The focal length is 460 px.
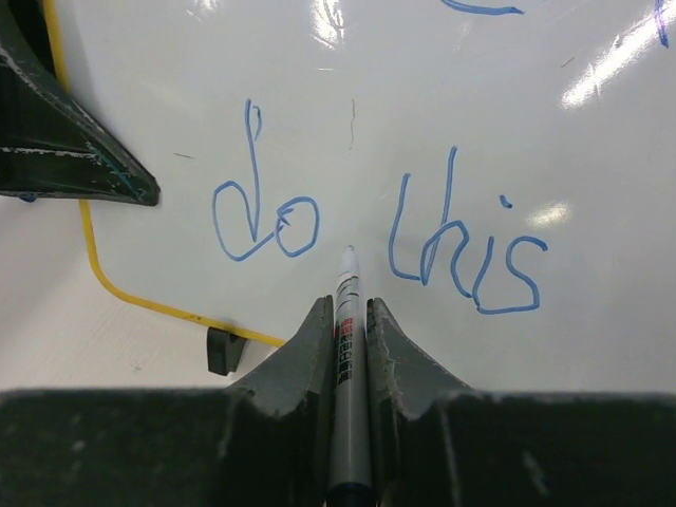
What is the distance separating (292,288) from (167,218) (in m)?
0.083

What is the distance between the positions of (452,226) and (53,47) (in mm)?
222

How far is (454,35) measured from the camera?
0.182m

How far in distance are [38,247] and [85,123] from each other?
6.76 inches

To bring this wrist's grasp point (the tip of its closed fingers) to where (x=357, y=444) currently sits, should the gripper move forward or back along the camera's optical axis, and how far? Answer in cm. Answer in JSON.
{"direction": "back", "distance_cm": 6.7}

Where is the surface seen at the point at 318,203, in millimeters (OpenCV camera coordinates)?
(-10, -26, 235)

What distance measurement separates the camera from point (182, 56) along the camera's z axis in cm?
22.0

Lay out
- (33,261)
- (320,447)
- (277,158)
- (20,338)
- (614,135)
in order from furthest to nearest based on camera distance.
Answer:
(33,261) > (20,338) > (277,158) > (614,135) > (320,447)

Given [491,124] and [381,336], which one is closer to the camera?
[381,336]

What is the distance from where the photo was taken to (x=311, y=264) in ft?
0.826

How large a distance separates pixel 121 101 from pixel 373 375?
0.217 meters

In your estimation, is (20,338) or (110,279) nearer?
(110,279)

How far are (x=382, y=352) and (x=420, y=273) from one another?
0.467 feet

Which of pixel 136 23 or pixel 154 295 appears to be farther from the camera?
pixel 154 295

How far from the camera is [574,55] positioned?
0.173 meters

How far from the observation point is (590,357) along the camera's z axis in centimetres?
22.6

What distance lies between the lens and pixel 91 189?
24.9 cm

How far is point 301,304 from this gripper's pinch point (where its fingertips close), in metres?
0.118

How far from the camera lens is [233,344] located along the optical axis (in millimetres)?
286

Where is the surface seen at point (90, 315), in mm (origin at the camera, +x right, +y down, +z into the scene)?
(-174, 44, 328)

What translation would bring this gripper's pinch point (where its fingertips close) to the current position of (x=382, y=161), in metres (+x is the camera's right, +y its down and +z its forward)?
(0.017, -0.061, 0.065)

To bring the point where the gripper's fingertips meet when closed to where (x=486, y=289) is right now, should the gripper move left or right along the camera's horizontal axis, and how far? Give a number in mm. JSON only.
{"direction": "right", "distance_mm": 70}

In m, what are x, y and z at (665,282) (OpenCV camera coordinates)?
(0.150, 0.013, 0.200)

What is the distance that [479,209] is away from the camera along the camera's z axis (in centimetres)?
21.1

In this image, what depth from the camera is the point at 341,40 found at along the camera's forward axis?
195mm

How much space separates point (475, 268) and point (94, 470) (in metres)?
0.212

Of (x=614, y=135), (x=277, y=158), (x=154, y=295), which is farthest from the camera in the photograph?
(x=154, y=295)
